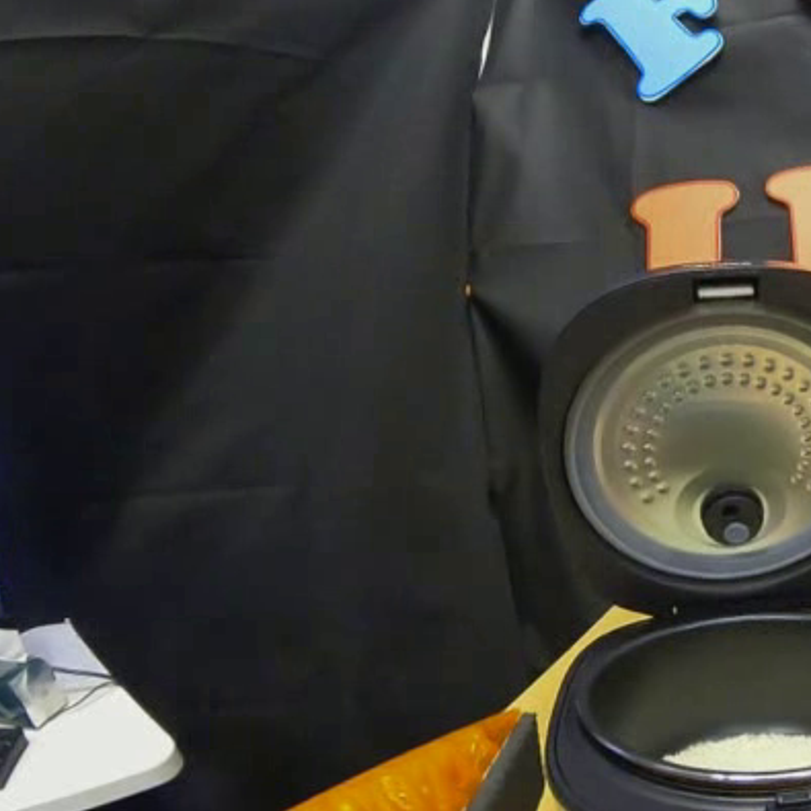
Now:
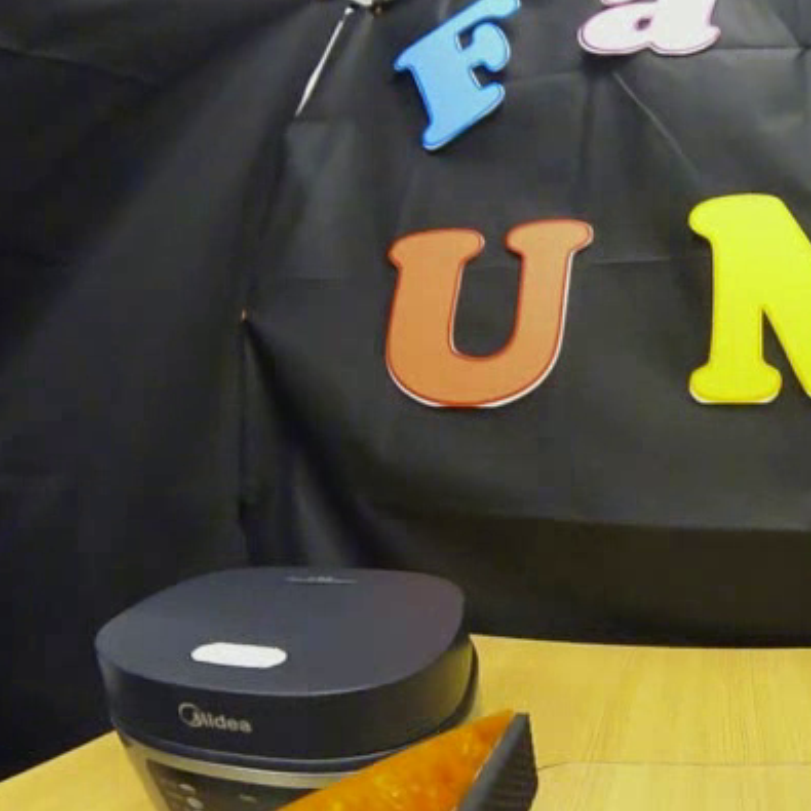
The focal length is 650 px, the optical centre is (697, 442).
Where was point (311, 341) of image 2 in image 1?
[552, 310]
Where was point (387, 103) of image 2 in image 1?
[583, 59]
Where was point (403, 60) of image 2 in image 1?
[589, 15]
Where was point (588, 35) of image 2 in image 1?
out of view
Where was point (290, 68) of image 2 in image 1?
[459, 32]
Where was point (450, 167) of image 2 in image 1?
[678, 119]
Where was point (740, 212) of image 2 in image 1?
out of view
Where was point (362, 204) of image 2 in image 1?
[583, 163]
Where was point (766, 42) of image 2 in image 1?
out of view
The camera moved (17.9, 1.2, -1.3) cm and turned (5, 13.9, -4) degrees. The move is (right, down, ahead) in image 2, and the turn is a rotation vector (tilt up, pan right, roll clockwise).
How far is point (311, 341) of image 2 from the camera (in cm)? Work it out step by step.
Match in image 1: (552, 310)
Lens distortion: too large to triangulate
Depth by eye ≈ 82.4 cm
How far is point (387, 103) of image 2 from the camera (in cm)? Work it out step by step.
Match in image 1: (583, 59)
Lens distortion: too large to triangulate
Depth by eye ≈ 85.9 cm
